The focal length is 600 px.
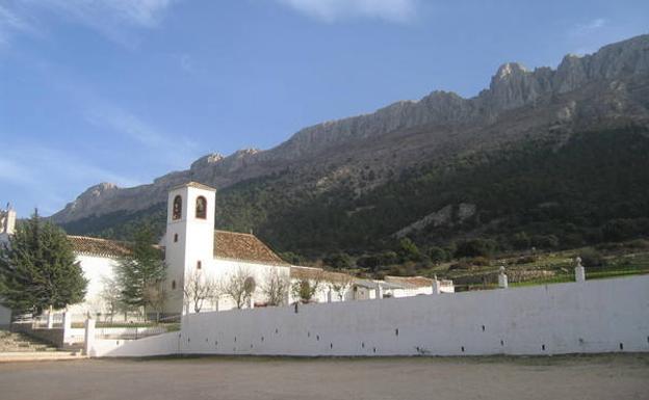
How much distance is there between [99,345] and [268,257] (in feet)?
56.8

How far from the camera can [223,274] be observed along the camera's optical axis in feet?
129

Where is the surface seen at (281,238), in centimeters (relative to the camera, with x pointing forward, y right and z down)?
(7431, -535, 477)

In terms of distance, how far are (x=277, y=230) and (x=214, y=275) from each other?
38.1 meters

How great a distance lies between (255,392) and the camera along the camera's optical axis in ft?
38.9

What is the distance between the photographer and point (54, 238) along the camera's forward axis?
32.4 m

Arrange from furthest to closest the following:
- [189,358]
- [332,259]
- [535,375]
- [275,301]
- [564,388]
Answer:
[332,259] → [275,301] → [189,358] → [535,375] → [564,388]

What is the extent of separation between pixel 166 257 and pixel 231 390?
91.8ft

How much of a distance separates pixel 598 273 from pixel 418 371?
8.82 m

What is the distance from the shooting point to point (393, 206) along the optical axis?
76.3 m

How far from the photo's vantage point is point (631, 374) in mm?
10727

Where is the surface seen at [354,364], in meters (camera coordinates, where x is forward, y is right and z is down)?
(18.30, 0.90, 5.01)

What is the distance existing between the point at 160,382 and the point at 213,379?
4.34ft

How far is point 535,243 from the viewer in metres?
51.2

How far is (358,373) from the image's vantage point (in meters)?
14.9

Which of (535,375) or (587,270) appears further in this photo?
(587,270)

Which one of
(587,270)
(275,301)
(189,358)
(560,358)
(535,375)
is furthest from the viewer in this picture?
(275,301)

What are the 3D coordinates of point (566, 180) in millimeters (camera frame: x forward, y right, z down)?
(64250, 25913, -2118)

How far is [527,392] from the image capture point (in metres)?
9.64

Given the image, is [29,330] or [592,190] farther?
[592,190]

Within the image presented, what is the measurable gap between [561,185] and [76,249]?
4842cm

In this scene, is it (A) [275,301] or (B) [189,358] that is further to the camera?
(A) [275,301]

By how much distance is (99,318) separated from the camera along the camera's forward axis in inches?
1334
